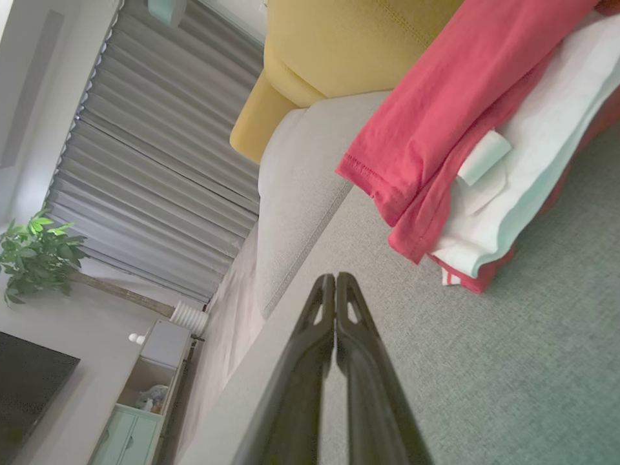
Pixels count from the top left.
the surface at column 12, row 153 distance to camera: 314.8 cm
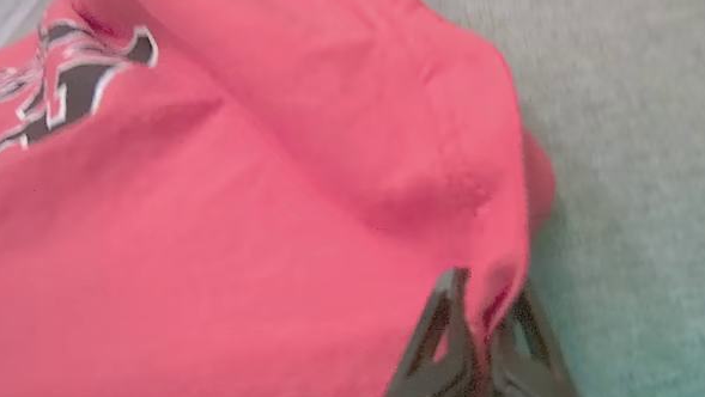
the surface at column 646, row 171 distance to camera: 11.4 cm
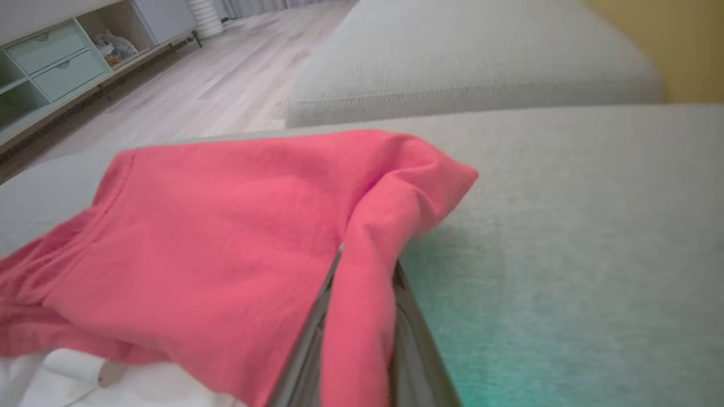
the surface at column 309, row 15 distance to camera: 245.6 cm
